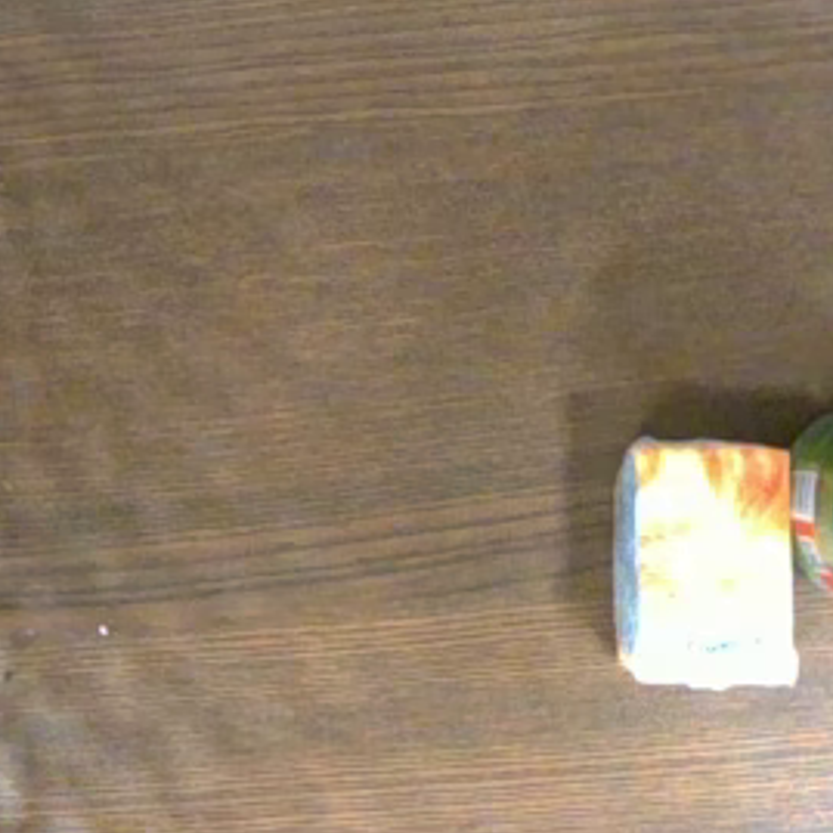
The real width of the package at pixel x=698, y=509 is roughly 5.4cm.
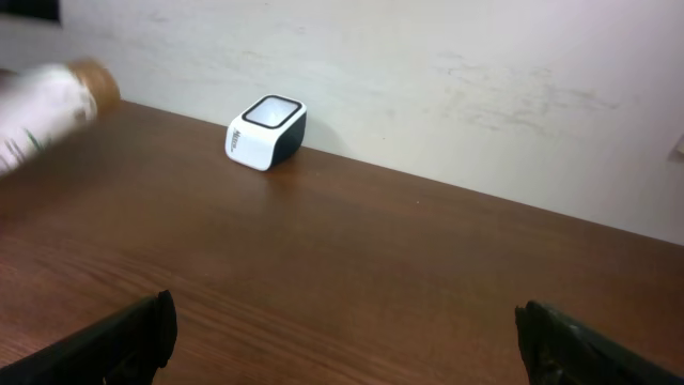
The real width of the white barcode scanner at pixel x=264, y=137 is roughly 12.1cm.
